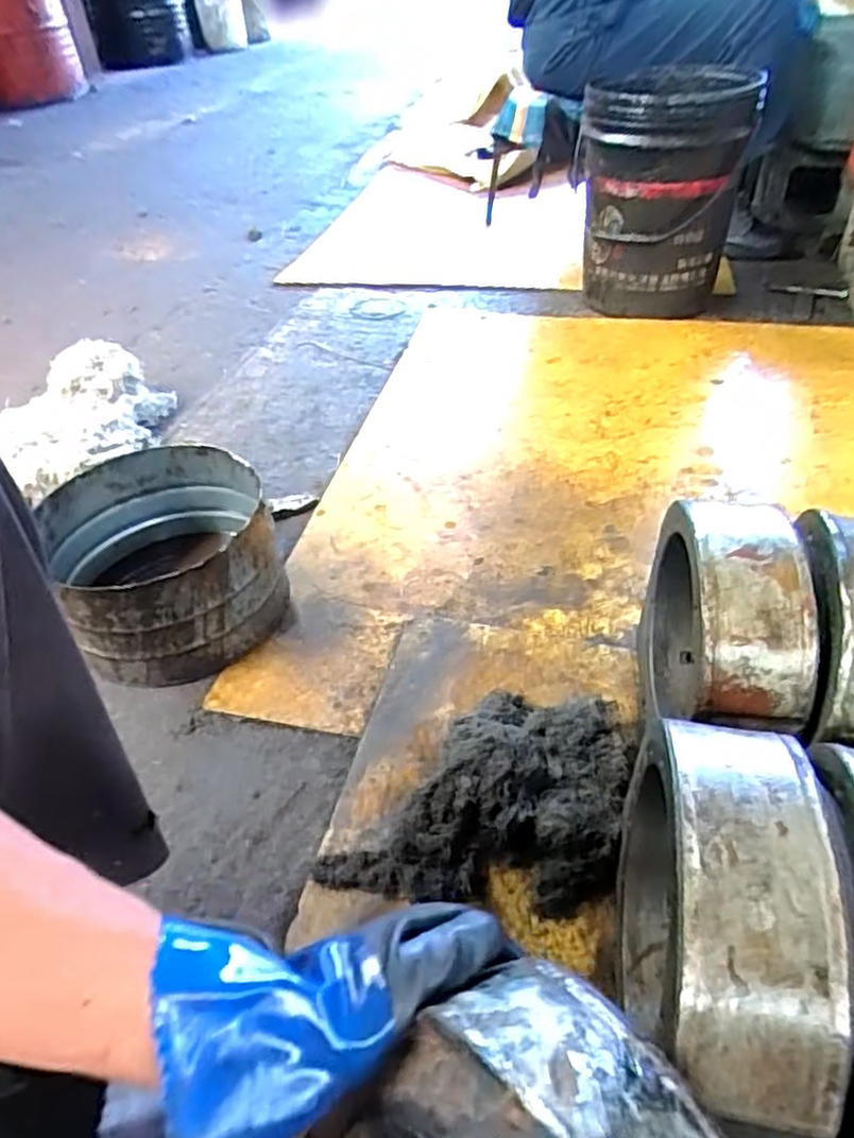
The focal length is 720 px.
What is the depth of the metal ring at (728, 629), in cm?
61.4
